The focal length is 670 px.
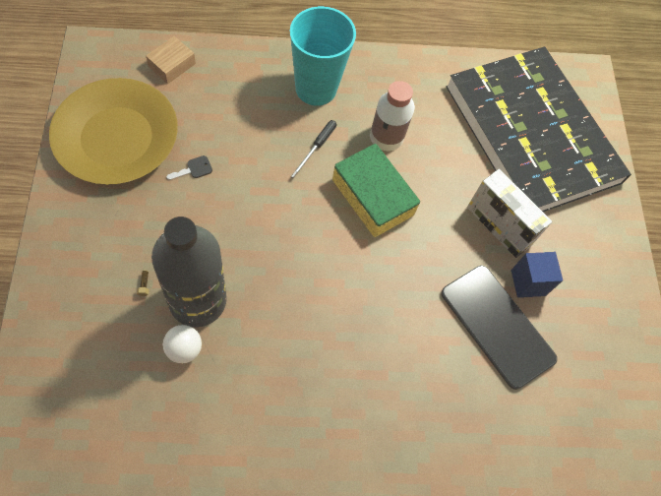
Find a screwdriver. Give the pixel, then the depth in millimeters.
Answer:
(318, 143), 883 millimeters

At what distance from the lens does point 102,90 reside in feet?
2.89

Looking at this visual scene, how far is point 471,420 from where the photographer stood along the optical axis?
76.3 centimetres

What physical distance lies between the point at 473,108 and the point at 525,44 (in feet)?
4.01

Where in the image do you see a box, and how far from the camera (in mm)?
(508, 214), 811 mm

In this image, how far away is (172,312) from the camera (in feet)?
2.49

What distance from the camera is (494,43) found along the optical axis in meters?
1.99

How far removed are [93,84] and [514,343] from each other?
63.2 centimetres

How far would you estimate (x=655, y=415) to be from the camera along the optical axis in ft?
2.58

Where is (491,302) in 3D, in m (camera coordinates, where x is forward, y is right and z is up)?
(0.816, 0.193, -0.066)

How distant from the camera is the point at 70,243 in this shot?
80.4 centimetres

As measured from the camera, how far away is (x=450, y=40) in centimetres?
198.1

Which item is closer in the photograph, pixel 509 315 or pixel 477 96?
pixel 509 315

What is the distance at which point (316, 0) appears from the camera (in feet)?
6.56

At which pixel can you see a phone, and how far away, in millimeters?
[499, 327], 804 millimeters

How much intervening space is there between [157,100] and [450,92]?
405 millimetres

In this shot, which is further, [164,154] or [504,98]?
[504,98]

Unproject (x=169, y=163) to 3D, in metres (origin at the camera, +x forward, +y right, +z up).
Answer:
(0.863, -0.210, 0.110)

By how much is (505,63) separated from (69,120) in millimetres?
600

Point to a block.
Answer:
(170,59)
